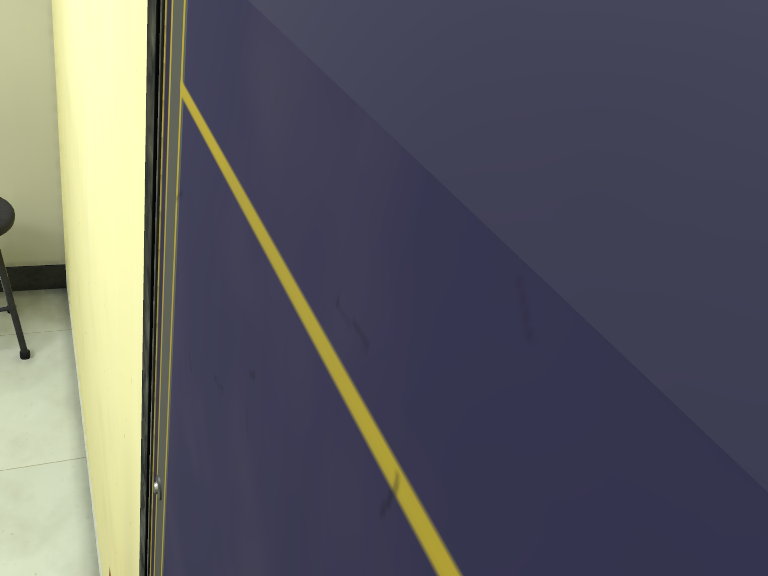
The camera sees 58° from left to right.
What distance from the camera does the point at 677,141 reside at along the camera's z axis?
0.086 m

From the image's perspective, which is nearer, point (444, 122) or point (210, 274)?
point (444, 122)

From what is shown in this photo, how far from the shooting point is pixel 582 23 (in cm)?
9.9

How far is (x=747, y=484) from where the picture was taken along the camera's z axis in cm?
8.1

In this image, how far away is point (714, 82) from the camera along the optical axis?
0.081 meters

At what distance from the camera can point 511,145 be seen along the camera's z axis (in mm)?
116

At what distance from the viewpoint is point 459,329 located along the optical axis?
0.135 m

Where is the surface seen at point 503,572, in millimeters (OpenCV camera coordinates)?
(22, 52, 127)

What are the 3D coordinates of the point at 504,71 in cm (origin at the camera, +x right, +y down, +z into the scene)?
(2.0, -3.6, 11.6)

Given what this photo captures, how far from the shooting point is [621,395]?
3.85 inches

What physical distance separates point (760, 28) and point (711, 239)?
0.023 m

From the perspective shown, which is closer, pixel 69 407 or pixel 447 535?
pixel 447 535

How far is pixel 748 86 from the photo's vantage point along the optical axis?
0.077 metres

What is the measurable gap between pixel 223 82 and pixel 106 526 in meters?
1.180

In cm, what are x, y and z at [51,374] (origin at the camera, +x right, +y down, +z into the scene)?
(-103.5, 26.9, 217.8)

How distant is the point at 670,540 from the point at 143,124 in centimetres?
48.9

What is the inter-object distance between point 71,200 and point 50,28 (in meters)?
0.723

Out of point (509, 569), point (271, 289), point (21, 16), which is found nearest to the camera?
point (509, 569)

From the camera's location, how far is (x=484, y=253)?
0.126 meters

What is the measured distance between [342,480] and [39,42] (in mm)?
2304

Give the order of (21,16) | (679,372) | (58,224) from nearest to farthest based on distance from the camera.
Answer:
(679,372) → (21,16) → (58,224)

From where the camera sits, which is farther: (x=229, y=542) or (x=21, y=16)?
(x=21, y=16)
